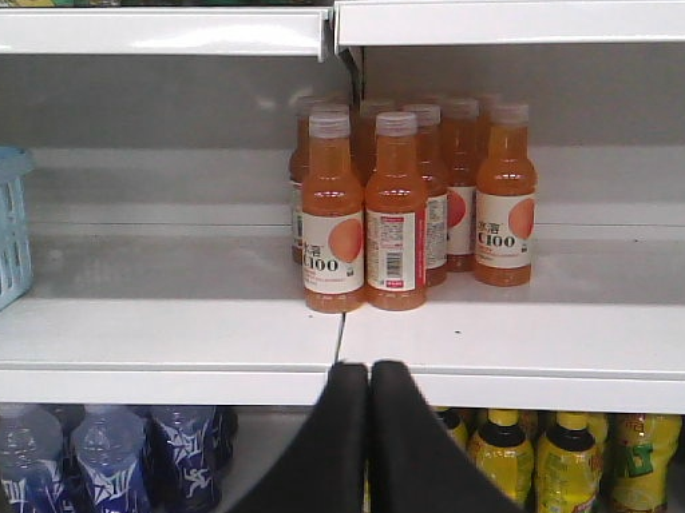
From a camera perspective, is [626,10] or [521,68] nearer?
[626,10]

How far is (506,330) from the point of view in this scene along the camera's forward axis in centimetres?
63.1

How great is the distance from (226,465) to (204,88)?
49.0 centimetres

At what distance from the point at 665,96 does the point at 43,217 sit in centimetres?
81.7

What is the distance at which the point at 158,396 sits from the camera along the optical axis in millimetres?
588

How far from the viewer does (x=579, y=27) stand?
0.446 metres

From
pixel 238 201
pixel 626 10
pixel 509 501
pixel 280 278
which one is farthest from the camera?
pixel 238 201

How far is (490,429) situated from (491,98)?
0.363 m

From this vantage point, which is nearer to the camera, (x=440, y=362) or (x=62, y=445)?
(x=440, y=362)

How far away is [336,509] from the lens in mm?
72

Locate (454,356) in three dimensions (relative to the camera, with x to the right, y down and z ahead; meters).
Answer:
(0.099, 0.089, 0.589)

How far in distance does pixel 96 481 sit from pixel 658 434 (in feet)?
1.981

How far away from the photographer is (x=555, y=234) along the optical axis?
861mm

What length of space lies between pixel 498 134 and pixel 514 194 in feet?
0.213

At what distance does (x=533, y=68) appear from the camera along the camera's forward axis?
80.1 cm

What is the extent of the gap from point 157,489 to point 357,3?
607mm

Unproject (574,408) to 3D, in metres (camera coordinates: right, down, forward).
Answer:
(0.196, 0.129, 0.559)

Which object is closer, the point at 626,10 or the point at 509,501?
the point at 509,501

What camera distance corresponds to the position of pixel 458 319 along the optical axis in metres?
0.654

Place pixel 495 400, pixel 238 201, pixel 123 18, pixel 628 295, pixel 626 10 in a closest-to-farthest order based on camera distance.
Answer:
1. pixel 626 10
2. pixel 123 18
3. pixel 495 400
4. pixel 628 295
5. pixel 238 201

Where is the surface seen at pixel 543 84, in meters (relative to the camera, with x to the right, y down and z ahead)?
(0.247, -0.212, 0.806)

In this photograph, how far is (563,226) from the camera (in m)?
0.858

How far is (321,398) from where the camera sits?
10.2 cm
